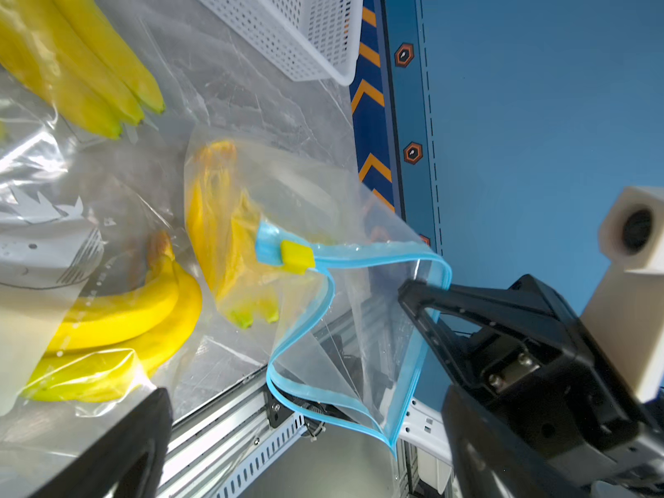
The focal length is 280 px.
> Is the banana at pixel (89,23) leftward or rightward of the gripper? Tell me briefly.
Measured against the claw, the banana at pixel (89,23) lies left.
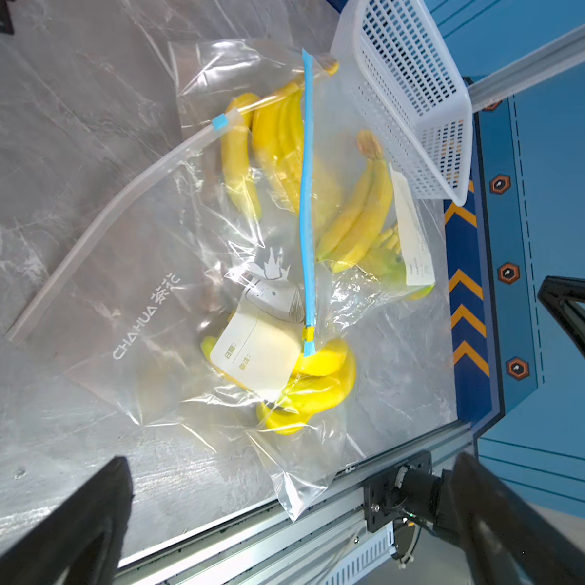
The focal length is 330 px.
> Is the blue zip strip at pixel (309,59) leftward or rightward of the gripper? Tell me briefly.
Measured against the claw, the blue zip strip at pixel (309,59) lies right.
